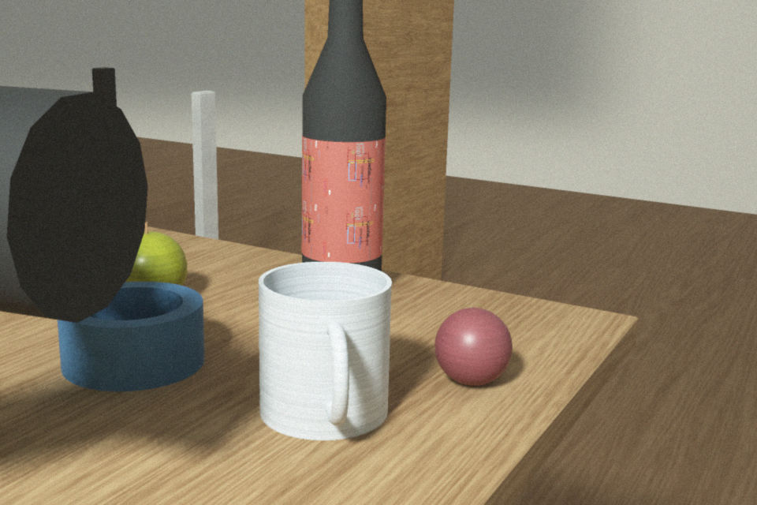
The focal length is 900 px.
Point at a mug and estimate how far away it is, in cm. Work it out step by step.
Location: (310, 342)
Edges: (259, 351), (389, 351)
Span in the image = 389 - 259 = 130 px
True span ≈ 8.4 cm
Depth = focal length × true span / span in the image = 900 × 8.4 / 130 = 58.2 cm
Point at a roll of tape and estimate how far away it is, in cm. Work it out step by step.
Location: (136, 342)
Edges: (59, 338), (204, 334)
Span in the image = √((204 - 59)² + (338 - 334)²) = 145 px
True span ≈ 10.2 cm
Depth = focal length × true span / span in the image = 900 × 10.2 / 145 = 63.3 cm
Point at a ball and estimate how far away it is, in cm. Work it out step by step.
Location: (473, 346)
Edges: (434, 346), (512, 346)
Span in the image = 512 - 434 = 78 px
True span ≈ 5.5 cm
Depth = focal length × true span / span in the image = 900 × 5.5 / 78 = 63.5 cm
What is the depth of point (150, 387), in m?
0.64
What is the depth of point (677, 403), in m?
2.41
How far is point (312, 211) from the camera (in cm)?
81.6
